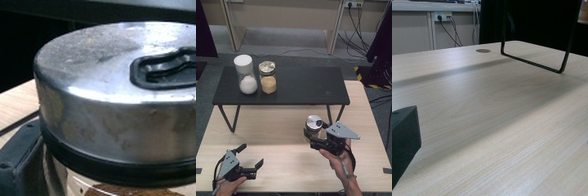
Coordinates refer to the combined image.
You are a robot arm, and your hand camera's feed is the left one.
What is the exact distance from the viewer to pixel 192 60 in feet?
0.169

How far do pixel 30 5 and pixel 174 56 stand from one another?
20.5 centimetres

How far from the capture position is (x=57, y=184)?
0.061 metres

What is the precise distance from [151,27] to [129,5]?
0.108 metres

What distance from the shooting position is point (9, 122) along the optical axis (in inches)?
18.82

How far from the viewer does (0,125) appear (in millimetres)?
472

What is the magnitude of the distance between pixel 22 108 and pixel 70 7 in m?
0.341

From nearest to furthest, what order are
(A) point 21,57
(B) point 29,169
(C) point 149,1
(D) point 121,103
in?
(D) point 121,103 < (B) point 29,169 < (C) point 149,1 < (A) point 21,57

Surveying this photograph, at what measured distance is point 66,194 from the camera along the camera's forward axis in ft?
0.197

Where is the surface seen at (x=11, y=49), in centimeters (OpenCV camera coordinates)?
(-38.2, -21.0, 129.0)

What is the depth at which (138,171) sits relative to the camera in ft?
0.153

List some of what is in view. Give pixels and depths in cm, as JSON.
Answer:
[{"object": "spice jar", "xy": [146, 156], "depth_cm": 4.5}]

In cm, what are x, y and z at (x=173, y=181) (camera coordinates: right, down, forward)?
(1.3, 1.5, 4.8)

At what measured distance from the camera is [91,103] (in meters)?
0.044

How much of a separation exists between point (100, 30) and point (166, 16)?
0.100 meters

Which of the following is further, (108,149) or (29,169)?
(29,169)

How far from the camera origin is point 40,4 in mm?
225

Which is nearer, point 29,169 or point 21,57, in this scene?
point 29,169
